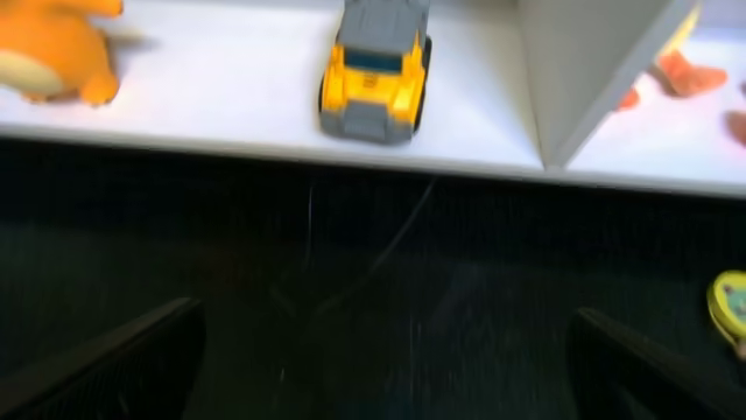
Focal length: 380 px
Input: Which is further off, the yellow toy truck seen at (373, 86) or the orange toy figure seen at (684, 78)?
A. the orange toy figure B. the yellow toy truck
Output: A. the orange toy figure
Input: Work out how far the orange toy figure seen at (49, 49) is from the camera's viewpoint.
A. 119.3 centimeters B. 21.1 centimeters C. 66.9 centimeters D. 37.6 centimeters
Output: B. 21.1 centimeters
